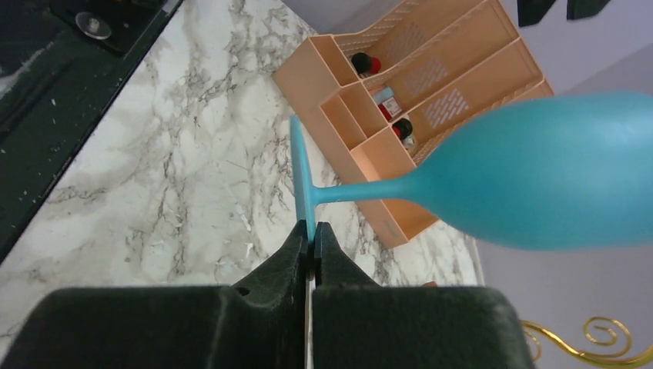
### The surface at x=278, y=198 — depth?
Approximately 16.4 in

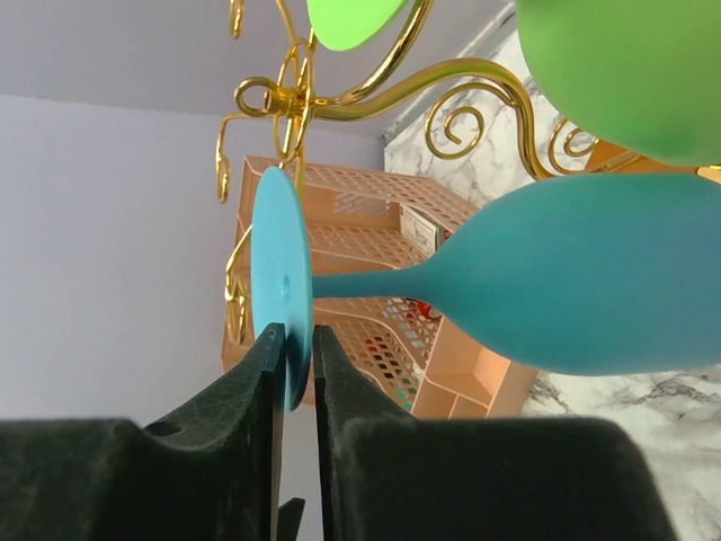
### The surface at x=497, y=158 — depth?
Approximately 23.5 in

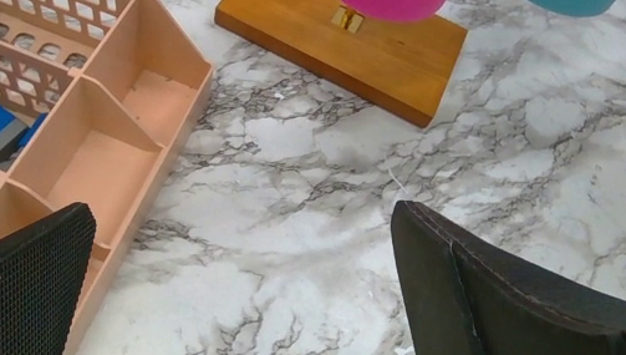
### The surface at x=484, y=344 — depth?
Approximately 3.7 in

